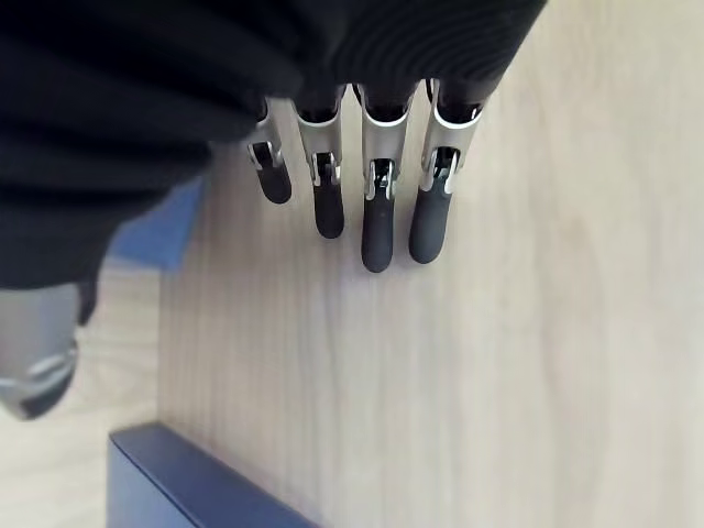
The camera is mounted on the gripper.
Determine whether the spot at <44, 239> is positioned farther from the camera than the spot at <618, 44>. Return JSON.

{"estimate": false}

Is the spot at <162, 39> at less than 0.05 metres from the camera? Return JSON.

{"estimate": true}

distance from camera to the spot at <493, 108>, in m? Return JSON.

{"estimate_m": 0.128}

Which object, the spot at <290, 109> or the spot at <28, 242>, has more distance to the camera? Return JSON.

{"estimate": "spot at <290, 109>"}

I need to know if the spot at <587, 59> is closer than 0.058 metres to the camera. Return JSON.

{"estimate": false}

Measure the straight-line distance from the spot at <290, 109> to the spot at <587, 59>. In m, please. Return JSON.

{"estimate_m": 0.154}

